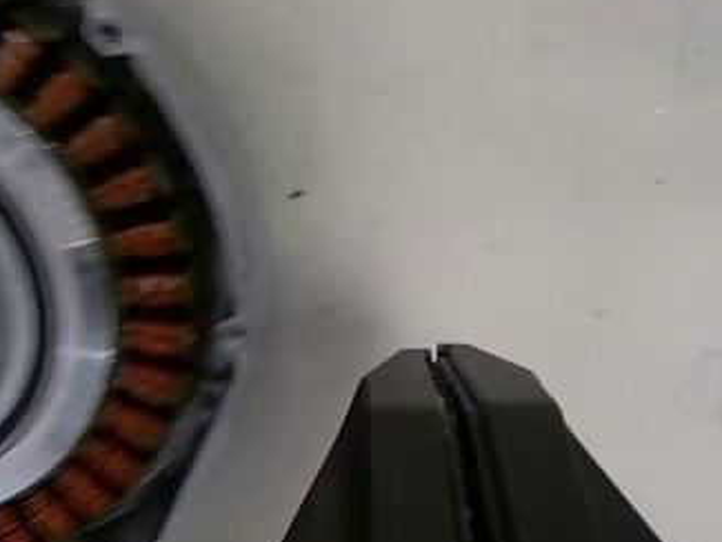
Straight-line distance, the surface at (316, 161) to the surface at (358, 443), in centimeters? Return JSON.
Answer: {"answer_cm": 4.5}
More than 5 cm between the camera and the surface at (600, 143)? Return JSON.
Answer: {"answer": true}
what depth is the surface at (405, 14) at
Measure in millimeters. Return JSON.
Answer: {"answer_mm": 105}
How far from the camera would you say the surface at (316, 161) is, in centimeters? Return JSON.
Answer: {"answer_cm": 10.9}
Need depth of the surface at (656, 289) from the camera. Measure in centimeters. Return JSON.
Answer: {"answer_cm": 11.5}
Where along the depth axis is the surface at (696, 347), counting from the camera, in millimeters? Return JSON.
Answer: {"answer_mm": 117}
